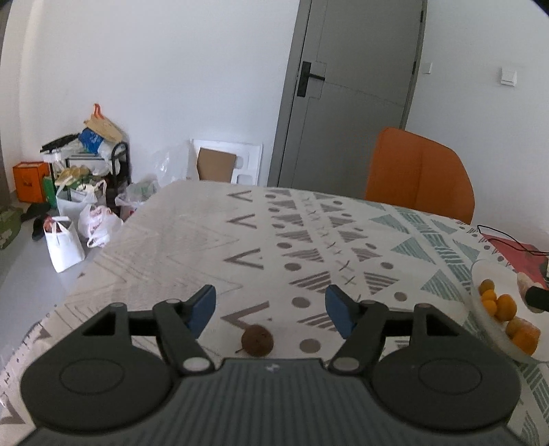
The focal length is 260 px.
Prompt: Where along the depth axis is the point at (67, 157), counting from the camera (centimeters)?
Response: 128.9cm

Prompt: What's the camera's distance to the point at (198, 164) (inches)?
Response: 60.8in

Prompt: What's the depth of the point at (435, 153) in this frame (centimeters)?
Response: 72.1cm

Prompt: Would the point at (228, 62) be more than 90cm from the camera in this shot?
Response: yes

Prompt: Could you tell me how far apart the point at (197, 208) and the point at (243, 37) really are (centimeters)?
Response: 139.6cm

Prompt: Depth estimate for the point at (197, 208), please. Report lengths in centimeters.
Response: 36.1cm

